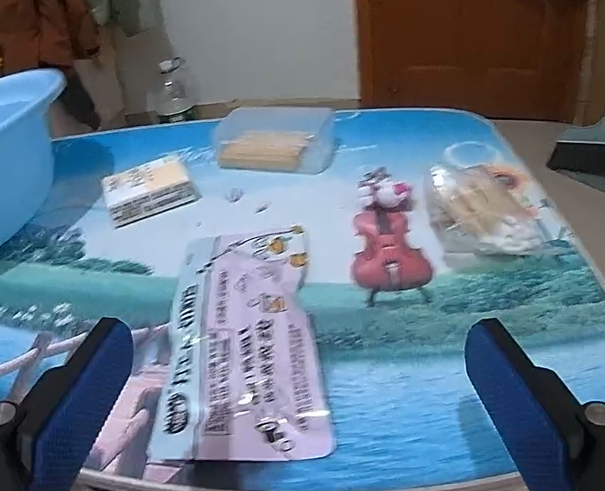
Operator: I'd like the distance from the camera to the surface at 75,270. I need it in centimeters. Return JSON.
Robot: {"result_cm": 26.0}
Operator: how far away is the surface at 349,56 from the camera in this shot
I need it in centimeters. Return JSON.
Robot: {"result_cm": 150.9}
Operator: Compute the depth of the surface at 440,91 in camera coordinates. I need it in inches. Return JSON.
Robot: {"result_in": 60.4}
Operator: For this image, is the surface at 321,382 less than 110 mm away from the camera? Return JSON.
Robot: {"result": false}
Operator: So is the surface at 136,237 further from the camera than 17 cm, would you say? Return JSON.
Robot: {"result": true}
